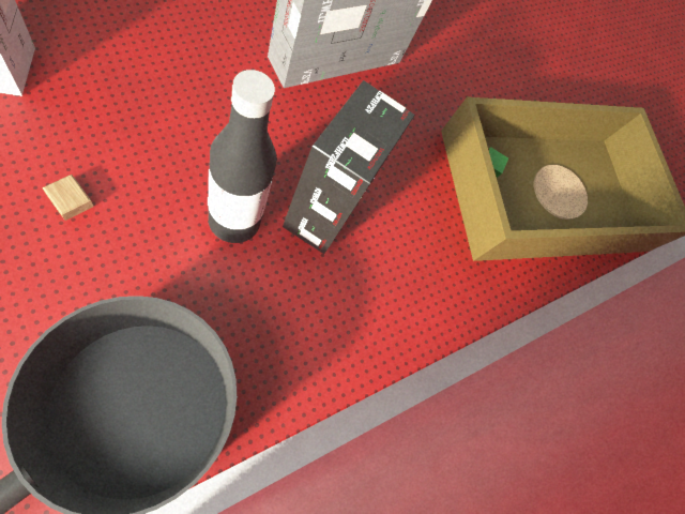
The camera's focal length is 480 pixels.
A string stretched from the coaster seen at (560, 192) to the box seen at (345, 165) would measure 426 millimetres.
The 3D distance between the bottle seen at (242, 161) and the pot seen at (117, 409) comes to 265 millimetres.
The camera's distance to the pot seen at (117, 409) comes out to 455 millimetres.
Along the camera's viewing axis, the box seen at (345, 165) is 417 millimetres out.
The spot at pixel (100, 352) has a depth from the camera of 468 millimetres.
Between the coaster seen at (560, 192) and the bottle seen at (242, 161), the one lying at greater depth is the coaster.
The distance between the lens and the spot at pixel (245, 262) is 544 millimetres.
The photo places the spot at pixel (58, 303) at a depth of 478 millimetres.
